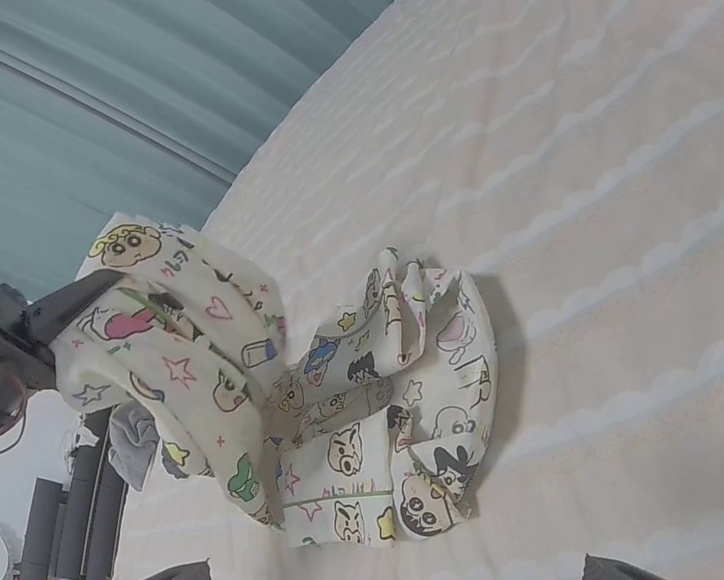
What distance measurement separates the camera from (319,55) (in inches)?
58.59

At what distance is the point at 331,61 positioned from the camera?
1.511 meters

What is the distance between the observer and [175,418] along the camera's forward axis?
0.769ft

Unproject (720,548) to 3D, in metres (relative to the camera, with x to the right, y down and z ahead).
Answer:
(0.163, 0.108, 0.112)

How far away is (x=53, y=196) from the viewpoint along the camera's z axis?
5.889ft

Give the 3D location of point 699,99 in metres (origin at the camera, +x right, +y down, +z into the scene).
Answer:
(0.228, -0.145, 0.214)

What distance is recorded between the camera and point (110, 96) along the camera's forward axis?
59.10 inches

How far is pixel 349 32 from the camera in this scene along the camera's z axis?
142.5 cm

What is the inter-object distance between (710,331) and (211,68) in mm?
1794

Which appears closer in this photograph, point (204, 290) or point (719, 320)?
point (719, 320)

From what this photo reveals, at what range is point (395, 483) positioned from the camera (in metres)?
0.248

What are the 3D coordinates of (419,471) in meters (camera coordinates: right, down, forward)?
(0.036, 0.116, 0.235)

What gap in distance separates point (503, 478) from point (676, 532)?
107mm

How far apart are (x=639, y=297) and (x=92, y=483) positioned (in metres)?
2.765

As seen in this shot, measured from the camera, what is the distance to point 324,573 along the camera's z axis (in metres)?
0.289

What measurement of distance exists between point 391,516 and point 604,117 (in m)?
0.349

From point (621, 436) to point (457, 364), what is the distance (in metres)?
0.124

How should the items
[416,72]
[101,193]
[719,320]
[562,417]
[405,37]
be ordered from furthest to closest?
1. [101,193]
2. [405,37]
3. [416,72]
4. [562,417]
5. [719,320]

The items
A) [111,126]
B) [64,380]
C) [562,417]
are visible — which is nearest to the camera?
[562,417]

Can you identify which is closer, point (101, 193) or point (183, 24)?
point (183, 24)

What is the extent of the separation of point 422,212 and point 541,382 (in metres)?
0.238

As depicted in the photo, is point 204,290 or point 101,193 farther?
point 101,193

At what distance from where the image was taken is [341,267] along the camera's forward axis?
0.503m
